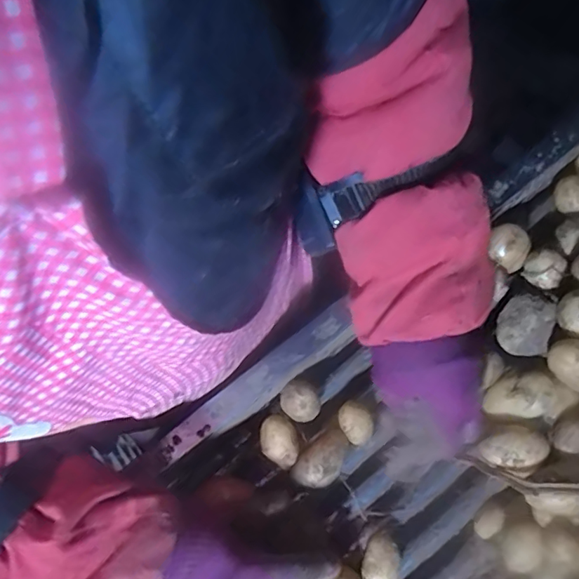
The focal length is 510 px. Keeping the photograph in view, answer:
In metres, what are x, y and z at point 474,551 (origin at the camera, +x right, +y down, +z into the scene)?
(0.155, 0.220, 0.430)

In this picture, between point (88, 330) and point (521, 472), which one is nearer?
point (88, 330)

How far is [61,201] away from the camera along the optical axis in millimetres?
139

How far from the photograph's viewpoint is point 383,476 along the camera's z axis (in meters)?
0.437

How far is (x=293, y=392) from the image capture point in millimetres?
427

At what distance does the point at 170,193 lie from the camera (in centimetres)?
16.7

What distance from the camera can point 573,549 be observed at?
0.397 meters

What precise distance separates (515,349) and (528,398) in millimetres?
46

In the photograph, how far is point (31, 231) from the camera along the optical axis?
14.5 centimetres

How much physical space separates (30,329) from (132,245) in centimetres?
5.0

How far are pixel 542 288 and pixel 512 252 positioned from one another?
43mm

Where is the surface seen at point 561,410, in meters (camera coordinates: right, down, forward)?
(0.234, 0.104, 0.438)

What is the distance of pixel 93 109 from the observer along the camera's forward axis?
0.139 m

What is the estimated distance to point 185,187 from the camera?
0.171 meters

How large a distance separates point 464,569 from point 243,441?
8.44 inches

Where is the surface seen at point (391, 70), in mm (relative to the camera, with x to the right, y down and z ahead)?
(62, -133, 309)

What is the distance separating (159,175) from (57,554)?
0.843 feet

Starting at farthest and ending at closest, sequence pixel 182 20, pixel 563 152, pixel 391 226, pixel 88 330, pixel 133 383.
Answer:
pixel 563 152 → pixel 391 226 → pixel 133 383 → pixel 88 330 → pixel 182 20

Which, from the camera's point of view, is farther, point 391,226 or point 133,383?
point 391,226

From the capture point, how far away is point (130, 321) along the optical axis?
205 millimetres

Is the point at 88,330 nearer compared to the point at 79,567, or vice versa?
the point at 88,330

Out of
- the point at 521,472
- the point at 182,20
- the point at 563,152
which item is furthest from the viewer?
the point at 563,152
